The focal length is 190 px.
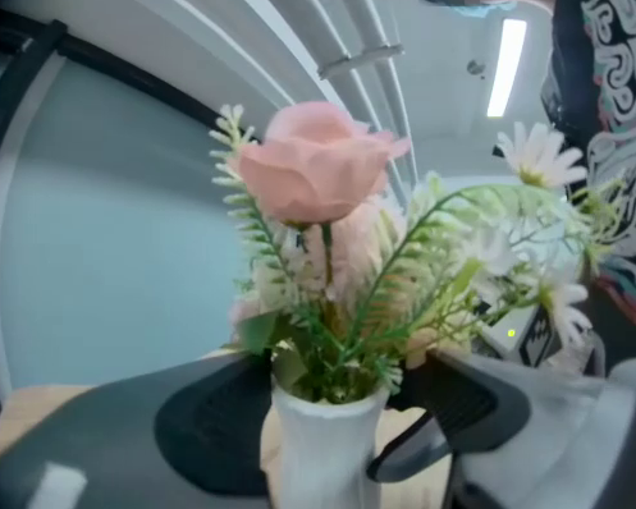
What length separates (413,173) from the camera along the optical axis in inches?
68.78

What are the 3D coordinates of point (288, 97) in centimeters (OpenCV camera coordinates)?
(-19.1, -85.7, 90.7)

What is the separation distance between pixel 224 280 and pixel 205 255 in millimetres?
173

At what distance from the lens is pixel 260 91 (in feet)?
2.363

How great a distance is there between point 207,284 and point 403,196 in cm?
241.5

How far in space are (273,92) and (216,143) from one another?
1.316 feet

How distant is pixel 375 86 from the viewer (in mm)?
1088

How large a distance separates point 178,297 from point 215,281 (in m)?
0.205

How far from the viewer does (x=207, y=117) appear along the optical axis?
32.25 inches

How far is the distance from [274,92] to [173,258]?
2.973 feet

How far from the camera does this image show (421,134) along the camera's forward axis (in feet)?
8.434

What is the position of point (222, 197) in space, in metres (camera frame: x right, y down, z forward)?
(-0.523, -0.305, 1.001)

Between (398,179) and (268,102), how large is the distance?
1664 millimetres

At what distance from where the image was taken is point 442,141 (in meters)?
2.542

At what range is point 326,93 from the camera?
0.965m

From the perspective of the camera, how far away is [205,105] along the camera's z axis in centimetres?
77.7

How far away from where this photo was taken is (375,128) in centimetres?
116.3

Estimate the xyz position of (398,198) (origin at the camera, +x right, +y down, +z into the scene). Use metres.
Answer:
(1.093, -0.783, 2.452)

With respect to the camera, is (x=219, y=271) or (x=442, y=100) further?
(x=442, y=100)
